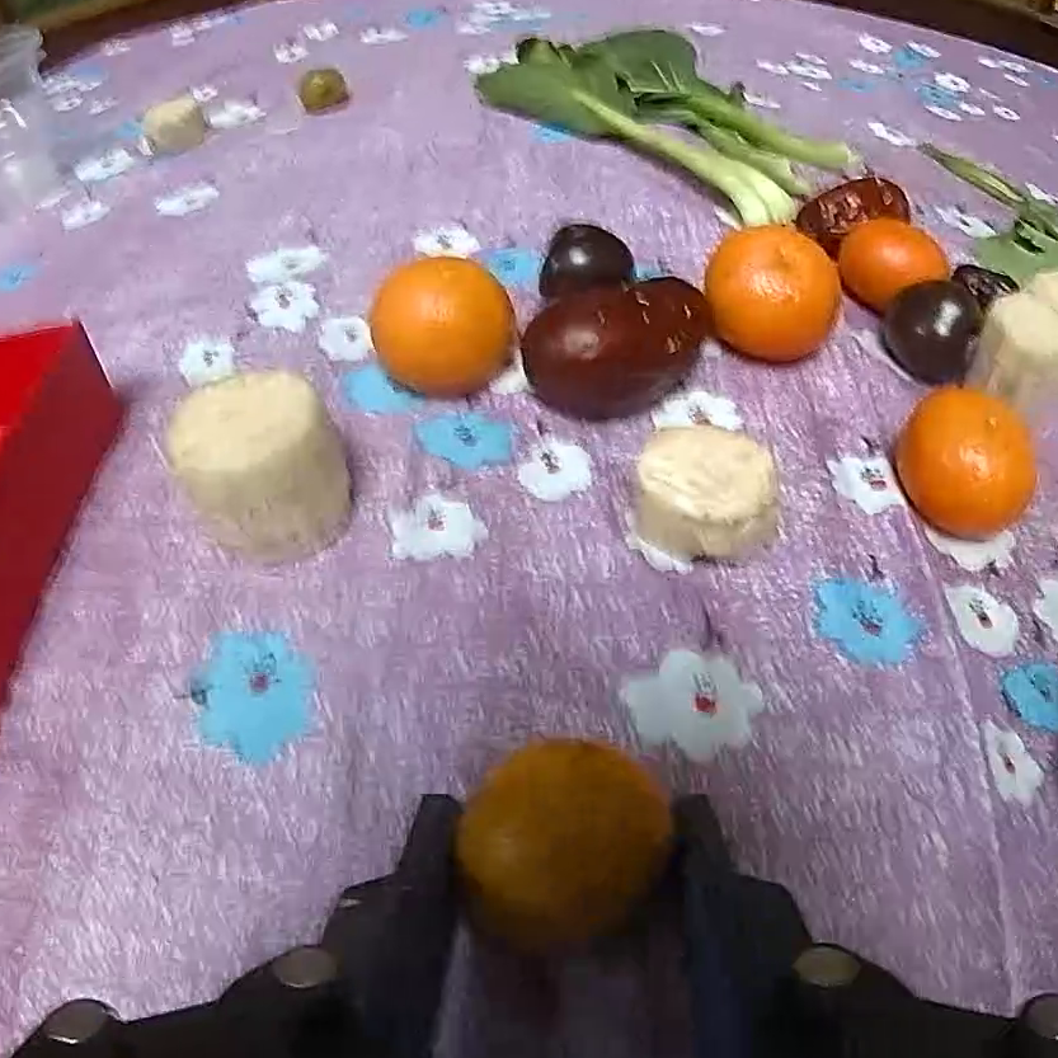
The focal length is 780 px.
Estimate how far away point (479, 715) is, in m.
0.140
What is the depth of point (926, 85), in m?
0.372
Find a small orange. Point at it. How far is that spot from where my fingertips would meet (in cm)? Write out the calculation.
Where the fingertips would meet: pixel (564, 816), depth ≈ 13.1 cm
Small orange: pixel (563, 838), depth ≈ 10.1 cm
Ahead = object depth − fingertip depth = 10.1 − 13.1 = -3.0 cm
Right of the fingertips ≈ 0.0 cm
Down from the fingertips ≈ -0.5 cm
Distance = √(ahead² + right² + down²) = √((-3.0)² + 0.0² + (-0.5)²) = 3.0 cm
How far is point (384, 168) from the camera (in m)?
0.262
